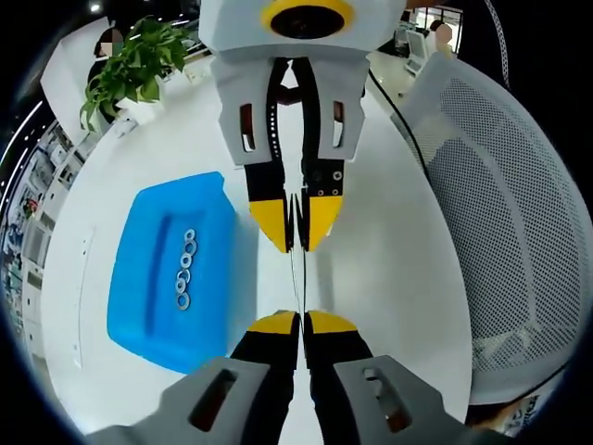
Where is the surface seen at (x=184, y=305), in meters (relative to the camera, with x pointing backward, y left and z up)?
(-0.150, 0.110, -0.079)

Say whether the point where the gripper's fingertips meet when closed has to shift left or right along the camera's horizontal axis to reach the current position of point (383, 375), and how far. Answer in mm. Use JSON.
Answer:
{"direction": "right", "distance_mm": 23}

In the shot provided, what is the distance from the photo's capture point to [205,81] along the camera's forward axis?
503 mm

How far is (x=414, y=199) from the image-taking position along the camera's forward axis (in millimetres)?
192

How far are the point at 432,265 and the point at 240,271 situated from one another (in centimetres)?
18.2

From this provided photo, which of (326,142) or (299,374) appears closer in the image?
(326,142)

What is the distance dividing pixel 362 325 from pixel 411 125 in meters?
0.302

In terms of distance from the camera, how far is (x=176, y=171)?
25.3 centimetres

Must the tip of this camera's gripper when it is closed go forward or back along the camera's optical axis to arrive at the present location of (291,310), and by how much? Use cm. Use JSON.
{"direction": "forward", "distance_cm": 3.5}

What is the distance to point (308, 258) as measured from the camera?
0.172 m

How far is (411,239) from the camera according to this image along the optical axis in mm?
170

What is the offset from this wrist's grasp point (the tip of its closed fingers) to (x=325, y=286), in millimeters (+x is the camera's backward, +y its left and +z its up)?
(-43, -17, 5)

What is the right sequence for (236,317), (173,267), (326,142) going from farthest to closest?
(173,267) > (236,317) > (326,142)

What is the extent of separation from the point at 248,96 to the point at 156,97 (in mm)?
511

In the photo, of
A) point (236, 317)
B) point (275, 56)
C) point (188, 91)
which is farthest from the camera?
point (188, 91)

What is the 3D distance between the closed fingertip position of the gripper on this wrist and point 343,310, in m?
0.046

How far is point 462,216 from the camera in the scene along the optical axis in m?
0.185

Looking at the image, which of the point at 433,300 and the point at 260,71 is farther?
the point at 433,300

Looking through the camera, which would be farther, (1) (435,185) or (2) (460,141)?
(1) (435,185)

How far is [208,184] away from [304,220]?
0.103m

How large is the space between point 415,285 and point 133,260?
0.281 meters

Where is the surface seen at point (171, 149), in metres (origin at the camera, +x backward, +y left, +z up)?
(-0.289, 0.240, 0.136)

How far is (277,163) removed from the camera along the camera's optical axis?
10.6cm

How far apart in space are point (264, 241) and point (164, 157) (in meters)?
0.275

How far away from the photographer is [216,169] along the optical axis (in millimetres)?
242

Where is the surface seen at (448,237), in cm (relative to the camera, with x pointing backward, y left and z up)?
(-16.6, -15.9, -1.6)

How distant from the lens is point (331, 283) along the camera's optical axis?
6.25 inches
